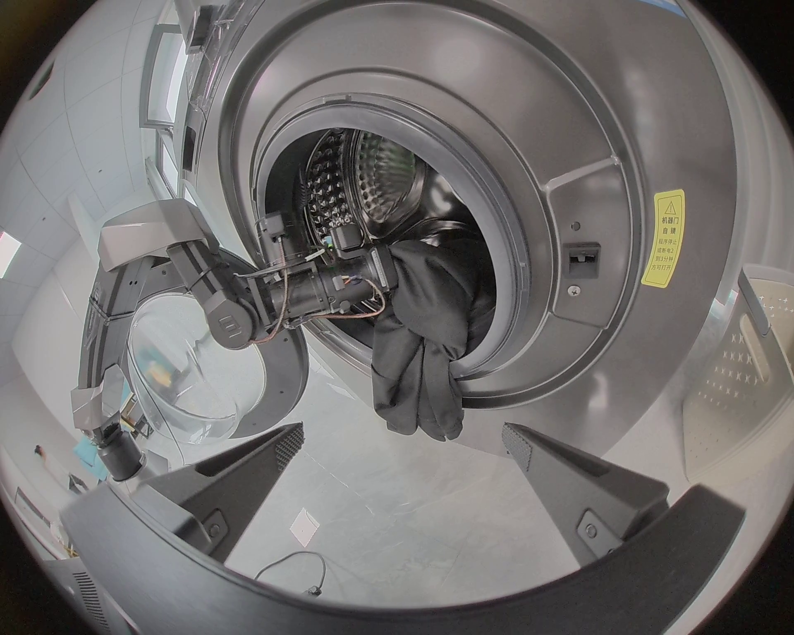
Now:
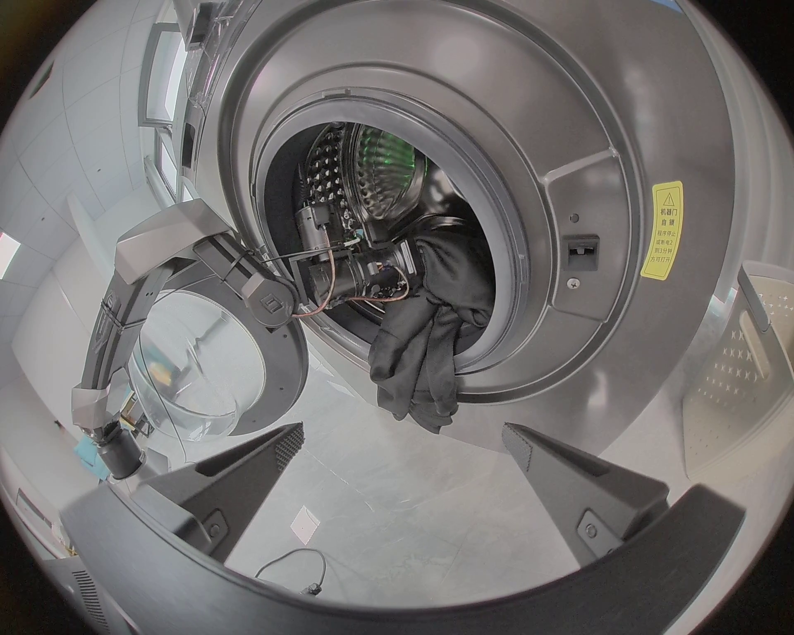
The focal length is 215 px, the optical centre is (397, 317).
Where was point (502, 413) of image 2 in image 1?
[503, 415]
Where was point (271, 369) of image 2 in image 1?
[271, 372]
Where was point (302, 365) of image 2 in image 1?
[303, 368]
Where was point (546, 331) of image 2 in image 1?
[546, 337]
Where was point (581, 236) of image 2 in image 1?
[582, 244]
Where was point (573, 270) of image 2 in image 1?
[574, 278]
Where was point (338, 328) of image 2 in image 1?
[338, 331]
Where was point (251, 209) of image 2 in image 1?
[252, 213]
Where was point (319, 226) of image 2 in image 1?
moved
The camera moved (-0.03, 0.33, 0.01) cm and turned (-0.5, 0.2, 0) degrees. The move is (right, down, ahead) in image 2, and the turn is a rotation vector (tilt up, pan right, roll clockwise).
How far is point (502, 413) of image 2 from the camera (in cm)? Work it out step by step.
In image 1: (503, 415)
Lens distortion: too large to triangulate
Depth ≈ 26.4 cm
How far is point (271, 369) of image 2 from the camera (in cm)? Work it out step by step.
In image 1: (271, 372)
Lens distortion: too large to triangulate
Depth ≈ 36.7 cm
